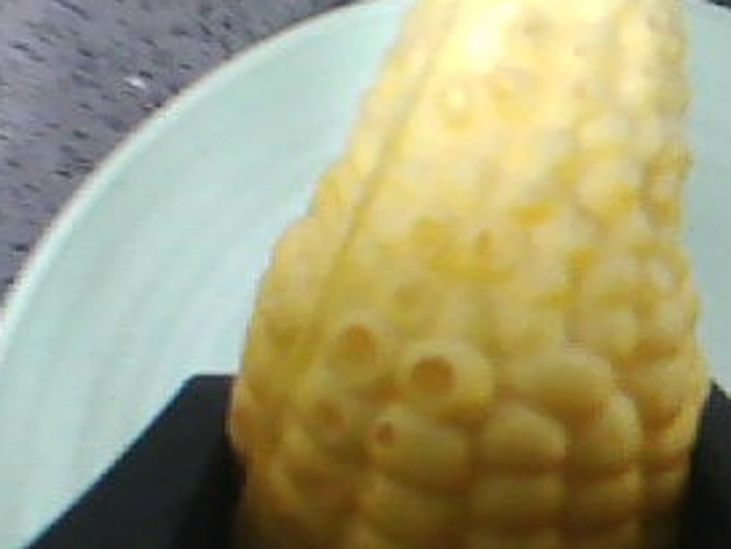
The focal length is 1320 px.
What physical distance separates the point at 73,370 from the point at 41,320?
0.012 metres

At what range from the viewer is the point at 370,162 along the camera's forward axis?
0.096 m

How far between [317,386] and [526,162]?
0.022m

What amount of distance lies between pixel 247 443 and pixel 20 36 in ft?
0.607

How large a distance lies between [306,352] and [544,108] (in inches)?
0.96

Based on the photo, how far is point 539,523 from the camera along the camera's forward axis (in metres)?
0.092

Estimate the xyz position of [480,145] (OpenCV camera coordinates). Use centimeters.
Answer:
(0.8, -0.9, 9.0)

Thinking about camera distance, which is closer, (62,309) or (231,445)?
(231,445)

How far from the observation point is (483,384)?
90mm

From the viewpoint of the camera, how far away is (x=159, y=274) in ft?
0.819

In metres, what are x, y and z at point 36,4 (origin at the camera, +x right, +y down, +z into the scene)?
(-0.066, -0.055, 0.267)

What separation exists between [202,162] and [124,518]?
6.11 inches

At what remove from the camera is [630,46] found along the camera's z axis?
0.092 metres

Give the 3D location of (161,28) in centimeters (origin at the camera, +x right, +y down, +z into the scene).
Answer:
(-4.0, -4.9, 26.1)

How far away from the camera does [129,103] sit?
0.263 m

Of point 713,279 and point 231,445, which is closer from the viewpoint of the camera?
point 231,445

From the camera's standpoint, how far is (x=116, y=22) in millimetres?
263

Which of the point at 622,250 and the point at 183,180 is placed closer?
the point at 622,250

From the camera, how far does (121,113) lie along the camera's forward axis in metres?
0.263

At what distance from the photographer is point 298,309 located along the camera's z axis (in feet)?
0.320

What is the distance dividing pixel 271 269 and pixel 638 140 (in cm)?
3.1
